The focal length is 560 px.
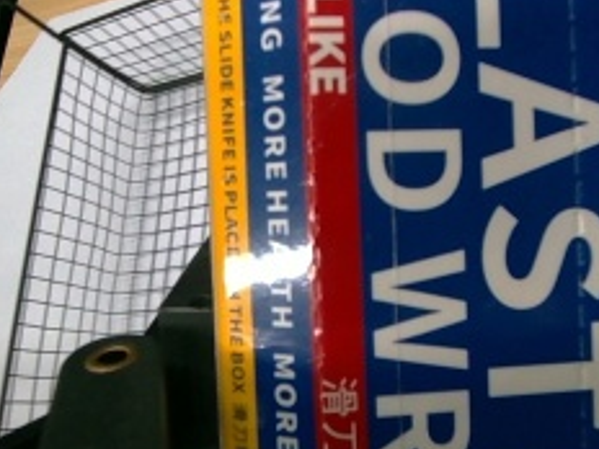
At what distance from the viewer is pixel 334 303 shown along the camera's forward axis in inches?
2.50

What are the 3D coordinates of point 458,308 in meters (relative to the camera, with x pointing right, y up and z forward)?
(0.018, -0.010, 0.063)

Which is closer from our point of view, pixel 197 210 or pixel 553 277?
pixel 553 277

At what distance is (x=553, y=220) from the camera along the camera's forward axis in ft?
0.202

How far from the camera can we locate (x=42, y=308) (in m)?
0.419

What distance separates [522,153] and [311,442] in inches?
1.62

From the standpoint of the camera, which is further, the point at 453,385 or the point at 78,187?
the point at 78,187

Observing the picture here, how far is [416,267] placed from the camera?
0.063m

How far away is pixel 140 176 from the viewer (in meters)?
0.409

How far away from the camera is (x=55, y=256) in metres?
0.403

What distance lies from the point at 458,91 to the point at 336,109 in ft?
0.045

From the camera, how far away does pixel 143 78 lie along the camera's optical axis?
0.432 meters

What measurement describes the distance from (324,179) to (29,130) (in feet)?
1.578

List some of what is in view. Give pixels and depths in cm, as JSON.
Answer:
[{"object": "basket", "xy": [99, 210], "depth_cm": 41.7}, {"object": "box", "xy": [494, 197], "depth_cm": 6.2}]

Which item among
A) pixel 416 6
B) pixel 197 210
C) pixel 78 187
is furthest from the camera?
pixel 78 187

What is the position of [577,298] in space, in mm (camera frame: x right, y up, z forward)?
(32, -9, 62)

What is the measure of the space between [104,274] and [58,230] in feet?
0.157

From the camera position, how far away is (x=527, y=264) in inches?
2.44
